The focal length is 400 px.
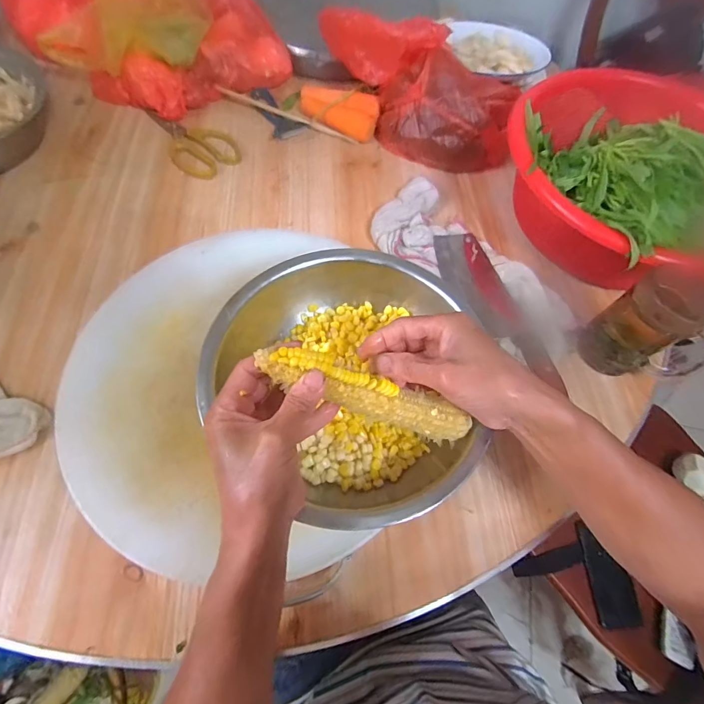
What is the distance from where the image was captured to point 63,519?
414mm

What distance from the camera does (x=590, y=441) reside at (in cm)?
30.0

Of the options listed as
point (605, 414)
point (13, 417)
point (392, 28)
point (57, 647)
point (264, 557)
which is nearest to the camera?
point (264, 557)

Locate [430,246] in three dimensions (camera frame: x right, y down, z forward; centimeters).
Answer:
(11.3, -15.3, 57.4)

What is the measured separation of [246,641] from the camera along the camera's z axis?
0.285 metres

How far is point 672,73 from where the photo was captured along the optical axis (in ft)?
2.900

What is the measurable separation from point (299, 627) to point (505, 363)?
310 mm

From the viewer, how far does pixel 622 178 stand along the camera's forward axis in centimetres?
46.5

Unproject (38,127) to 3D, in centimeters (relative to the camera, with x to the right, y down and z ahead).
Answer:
(-51.4, -36.8, 64.7)

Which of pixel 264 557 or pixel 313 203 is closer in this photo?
pixel 264 557

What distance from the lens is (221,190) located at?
0.622 metres

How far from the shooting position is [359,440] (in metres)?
0.413

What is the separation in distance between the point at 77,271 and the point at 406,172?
1.697 feet

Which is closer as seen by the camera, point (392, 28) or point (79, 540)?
point (79, 540)

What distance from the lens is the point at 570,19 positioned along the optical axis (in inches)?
36.59

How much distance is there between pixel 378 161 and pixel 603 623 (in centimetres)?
86.1

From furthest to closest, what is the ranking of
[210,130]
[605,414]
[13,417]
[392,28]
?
[210,130]
[392,28]
[605,414]
[13,417]

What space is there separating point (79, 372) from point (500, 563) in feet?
1.617

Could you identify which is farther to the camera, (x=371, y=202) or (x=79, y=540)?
(x=371, y=202)

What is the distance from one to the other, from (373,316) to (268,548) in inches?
10.67

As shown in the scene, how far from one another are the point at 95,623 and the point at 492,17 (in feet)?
4.588

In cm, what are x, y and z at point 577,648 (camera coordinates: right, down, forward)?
(54.0, 70.8, 97.5)

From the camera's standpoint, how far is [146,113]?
0.677 m
